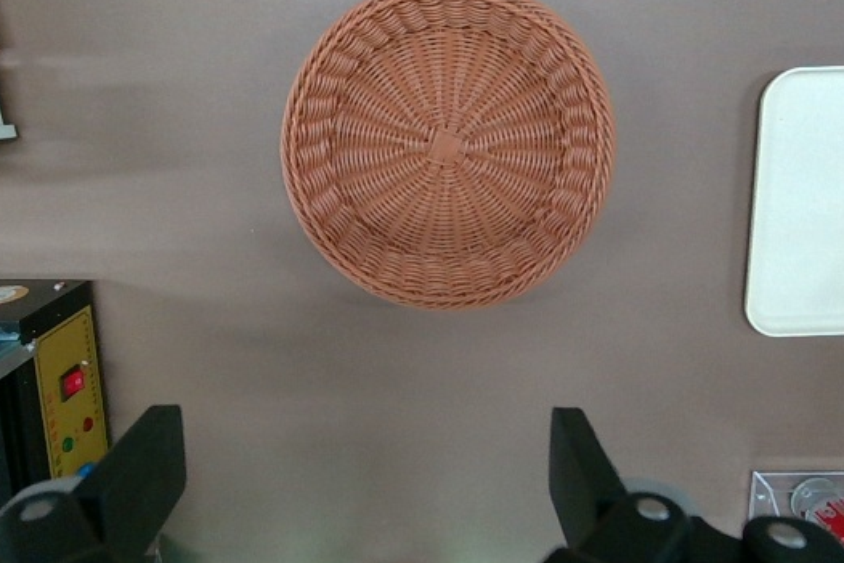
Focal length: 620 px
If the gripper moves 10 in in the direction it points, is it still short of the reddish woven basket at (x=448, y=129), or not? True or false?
true

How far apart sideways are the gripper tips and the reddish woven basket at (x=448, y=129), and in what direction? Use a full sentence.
The off-center distance of the reddish woven basket at (x=448, y=129) from the gripper centerline is 1.7 in right.

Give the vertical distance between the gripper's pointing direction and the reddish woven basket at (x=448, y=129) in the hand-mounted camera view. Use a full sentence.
In the gripper frame, the vertical correction needed to align with the reddish woven basket at (x=448, y=129) is 2.5 in up.

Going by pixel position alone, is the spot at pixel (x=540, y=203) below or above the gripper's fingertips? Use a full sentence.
In the shot, the spot at pixel (x=540, y=203) is above the gripper's fingertips.

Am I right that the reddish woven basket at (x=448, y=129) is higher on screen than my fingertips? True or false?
True.

